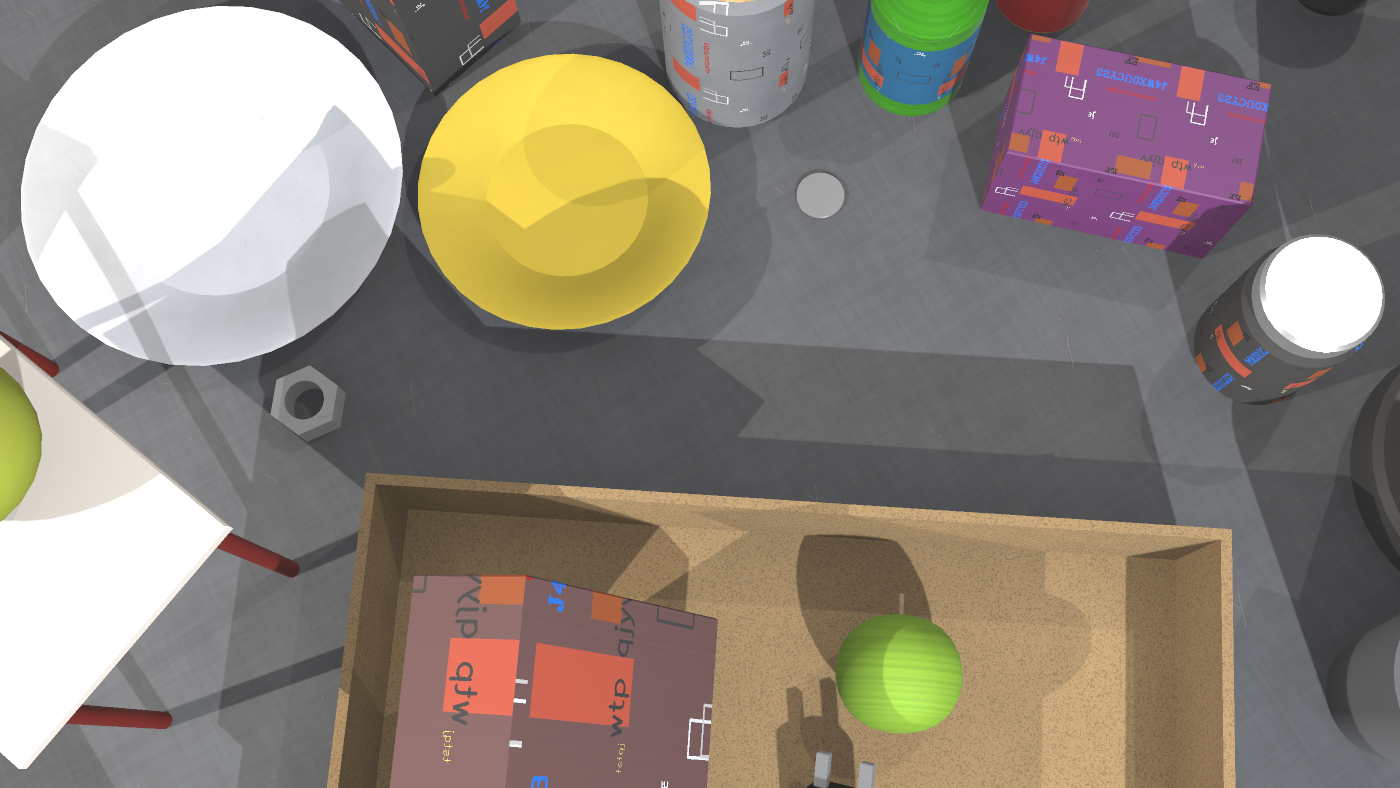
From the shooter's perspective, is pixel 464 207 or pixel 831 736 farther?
pixel 464 207

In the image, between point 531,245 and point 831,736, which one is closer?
point 831,736

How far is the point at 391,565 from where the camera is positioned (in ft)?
2.42

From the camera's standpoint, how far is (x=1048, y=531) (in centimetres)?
69.5

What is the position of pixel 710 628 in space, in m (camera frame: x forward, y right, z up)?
(0.716, 0.005, -0.112)

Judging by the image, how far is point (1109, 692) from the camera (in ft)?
2.42

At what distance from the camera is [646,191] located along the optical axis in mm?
805

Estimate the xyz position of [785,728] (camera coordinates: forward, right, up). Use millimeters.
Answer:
(737, 42, -165)

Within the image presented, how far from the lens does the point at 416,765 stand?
23.60 inches

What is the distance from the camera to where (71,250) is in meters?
0.79

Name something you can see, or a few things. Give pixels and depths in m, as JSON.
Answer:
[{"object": "plate", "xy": [211, 185], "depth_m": 0.812}]

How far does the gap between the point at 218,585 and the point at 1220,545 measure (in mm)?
491

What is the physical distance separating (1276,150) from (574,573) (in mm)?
438

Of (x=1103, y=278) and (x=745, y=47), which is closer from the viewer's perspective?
(x=745, y=47)

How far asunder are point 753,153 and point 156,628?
398mm

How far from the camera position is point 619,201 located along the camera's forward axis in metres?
0.80

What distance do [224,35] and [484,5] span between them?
150 mm

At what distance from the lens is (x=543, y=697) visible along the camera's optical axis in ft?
1.97
